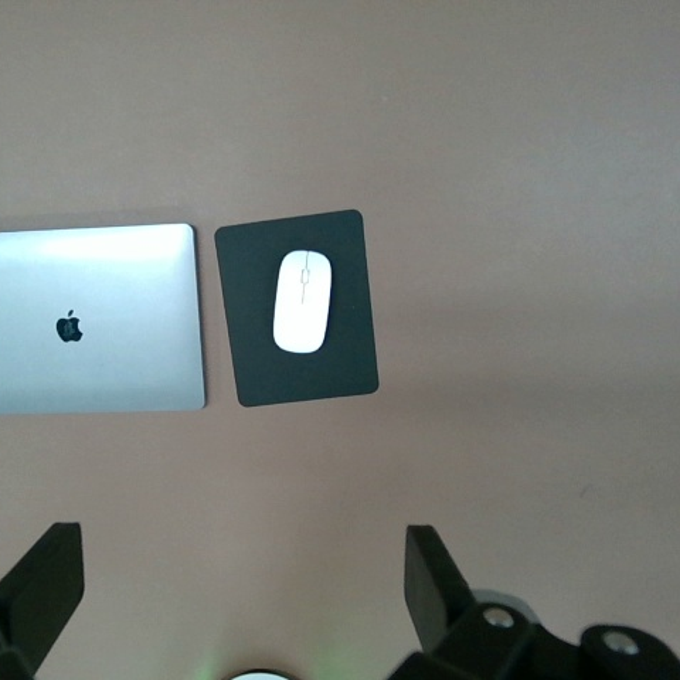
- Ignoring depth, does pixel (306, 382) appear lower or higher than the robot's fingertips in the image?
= higher
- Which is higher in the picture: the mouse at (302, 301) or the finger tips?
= the mouse at (302, 301)
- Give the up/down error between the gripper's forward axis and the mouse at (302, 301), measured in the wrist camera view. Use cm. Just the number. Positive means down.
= -7.3
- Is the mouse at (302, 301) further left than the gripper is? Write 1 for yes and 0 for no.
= 0
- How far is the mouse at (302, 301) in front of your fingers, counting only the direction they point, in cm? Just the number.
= 44.0
